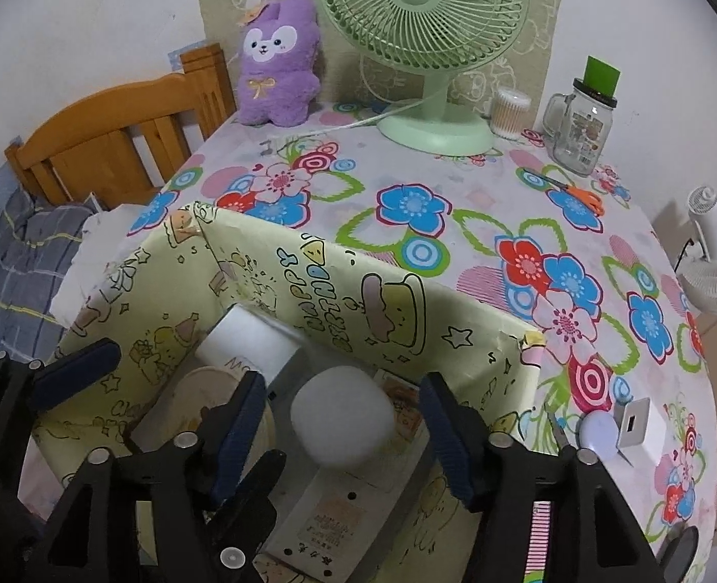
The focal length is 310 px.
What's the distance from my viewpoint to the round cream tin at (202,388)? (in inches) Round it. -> About 6 in.
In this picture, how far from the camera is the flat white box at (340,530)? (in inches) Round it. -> About 5 in.
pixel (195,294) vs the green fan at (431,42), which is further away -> The green fan at (431,42).
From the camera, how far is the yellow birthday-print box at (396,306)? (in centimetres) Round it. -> About 13 cm.
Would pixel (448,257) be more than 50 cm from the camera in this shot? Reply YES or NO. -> NO.
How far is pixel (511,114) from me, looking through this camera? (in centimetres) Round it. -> About 38 cm.
